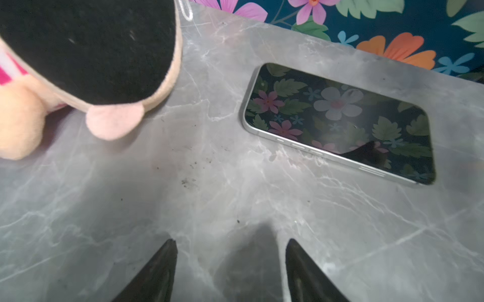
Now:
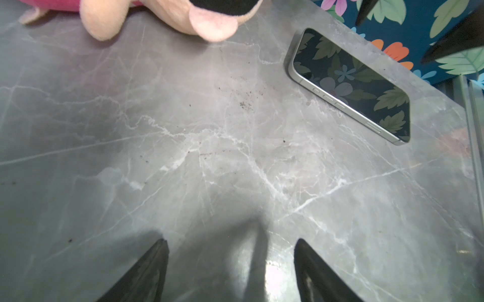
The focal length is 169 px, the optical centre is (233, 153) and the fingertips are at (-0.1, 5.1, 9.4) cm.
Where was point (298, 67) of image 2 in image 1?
[250, 119]
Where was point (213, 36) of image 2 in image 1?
[110, 135]
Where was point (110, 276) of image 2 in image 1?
out of view
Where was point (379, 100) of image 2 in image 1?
[375, 130]
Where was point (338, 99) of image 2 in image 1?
[310, 146]
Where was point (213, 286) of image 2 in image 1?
out of view
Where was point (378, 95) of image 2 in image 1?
[373, 124]
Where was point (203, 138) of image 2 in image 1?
[133, 240]
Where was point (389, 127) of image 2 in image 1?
[398, 166]
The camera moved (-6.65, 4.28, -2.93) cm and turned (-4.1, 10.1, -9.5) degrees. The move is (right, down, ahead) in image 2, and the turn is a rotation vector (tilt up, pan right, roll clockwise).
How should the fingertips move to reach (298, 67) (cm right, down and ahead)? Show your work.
Match in image 1: (250, 119)
Lens distortion: small
Without the rotation = (250, 119) rotated by (4.1, -10.1, 9.5) degrees = (227, 107)
Disparity in x = 227 - 298 = -71 px
Pixels from centre = 227 - 233 = -6 px
Depth = (focal length * move right - pixels from centre * move ahead) / disparity = (169 * (-6.65) - (-6) * (-2.93)) / (-71) = (-1123.85 - 17.58) / (-71) = -1141.43 / (-71) = 16.1 cm
Right of the camera: about 6.3 cm
Down from the camera: about -7.7 cm
From the fingertips = (right, down, depth) - fingertips = (6.3, -7.7, 16.1) - (-0.1, 5.1, 9.4) = (6.4, -12.8, 6.7) cm
If I closed now, would that point be between the fingertips? no
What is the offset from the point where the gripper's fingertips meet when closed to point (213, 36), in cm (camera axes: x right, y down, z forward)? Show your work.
Match in image 1: (110, 135)
Lens distortion: small
Without the rotation = (110, 135) rotated by (4.1, -10.1, 9.5) degrees = (62, 92)
Disparity in x = 62 - 213 = -151 px
Pixels from centre = 62 - 233 = -171 px
Depth = (focal length * move right - pixels from centre * move ahead) / disparity = (169 * (-6.65) - (-171) * (-2.93)) / (-151) = (-1123.85 - 501.03) / (-151) = -1624.88 / (-151) = 10.8 cm
Right of the camera: about -1.3 cm
Down from the camera: about -7.1 cm
From the fingertips = (right, down, depth) - fingertips = (-1.3, -7.1, 10.8) - (-0.1, 5.1, 9.4) = (-1.2, -12.2, 1.4) cm
If I closed now, would that point be between the fingertips? no
